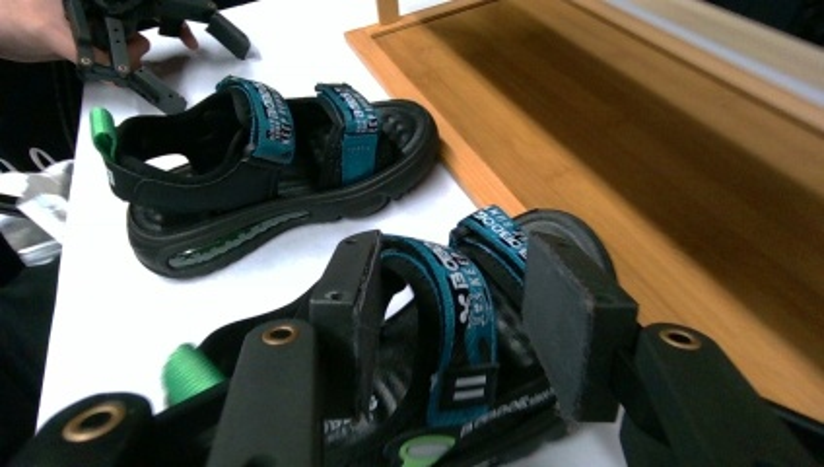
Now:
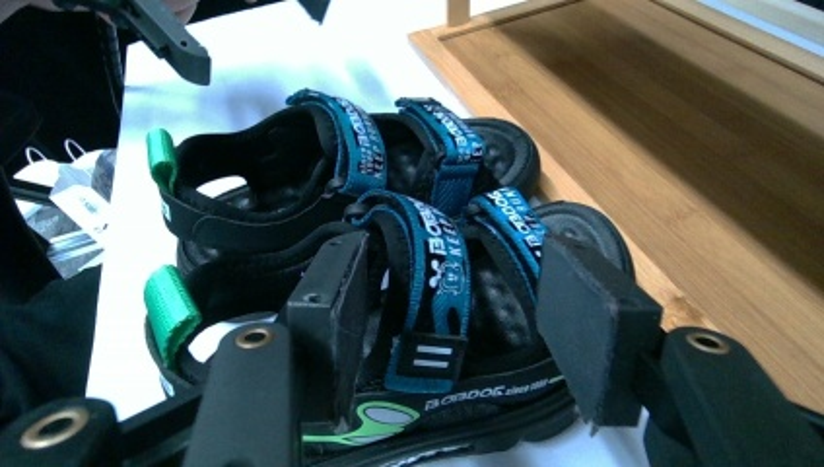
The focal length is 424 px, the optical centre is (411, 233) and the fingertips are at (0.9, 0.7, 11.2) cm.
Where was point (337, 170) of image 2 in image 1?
[251, 138]
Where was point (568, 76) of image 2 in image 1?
[479, 64]
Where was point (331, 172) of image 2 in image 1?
[247, 140]
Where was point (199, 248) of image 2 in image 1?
[144, 211]
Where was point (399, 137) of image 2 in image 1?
[321, 119]
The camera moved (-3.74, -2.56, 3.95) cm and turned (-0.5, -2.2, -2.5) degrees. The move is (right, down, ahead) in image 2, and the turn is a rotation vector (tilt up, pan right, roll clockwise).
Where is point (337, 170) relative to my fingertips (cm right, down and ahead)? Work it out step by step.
In image 1: (251, 138)
Lens distortion: small
Without the rotation = (251, 138) rotated by (0.5, 2.2, 2.5) degrees = (273, 129)
Disparity in x = 273 - 337 = -64 px
Pixels from centre = 273 - 411 = -138 px
Depth = (focal length * move right - pixels from centre * move ahead) / disparity = (424 * (-3.74) - (-138) * 3.95) / (-64) = (-1585.76 - (-545.1)) / (-64) = -1040.66 / (-64) = 16.3 cm
Right of the camera = (x - centre x) * depth / focal length = (337 - 411) * 16.3 / 424 = -2.8 cm
Down from the camera = (y - centre y) * depth / focal length = (170 - 233) * 16.3 / 424 = -2.4 cm
From the fingertips = (right, down, depth) - fingertips = (-2.8, -2.4, 16.3) - (0.9, 0.7, 11.2) = (-3.7, -3.1, 5.1) cm
Between the fingers? no
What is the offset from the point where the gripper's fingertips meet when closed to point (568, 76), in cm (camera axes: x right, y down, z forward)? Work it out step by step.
In image 1: (479, 64)
Lens distortion: small
Without the rotation = (479, 64) rotated by (0.5, 2.2, 2.5) degrees = (504, 62)
Disparity in x = 504 - 568 = -64 px
Pixels from centre = 504 - 411 = 93 px
Depth = (focal length * move right - pixels from centre * move ahead) / disparity = (424 * (-3.74) - 93 * 3.95) / (-64) = (-1585.76 - 367.35) / (-64) = -1953.11 / (-64) = 30.5 cm
Right of the camera = (x - centre x) * depth / focal length = (568 - 411) * 30.5 / 424 = 11.3 cm
Down from the camera = (y - centre y) * depth / focal length = (76 - 233) * 30.5 / 424 = -11.3 cm
From the fingertips = (right, down, depth) - fingertips = (11.3, -11.3, 30.5) - (0.9, 0.7, 11.2) = (10.4, -12.0, 19.3) cm
Between the fingers? no
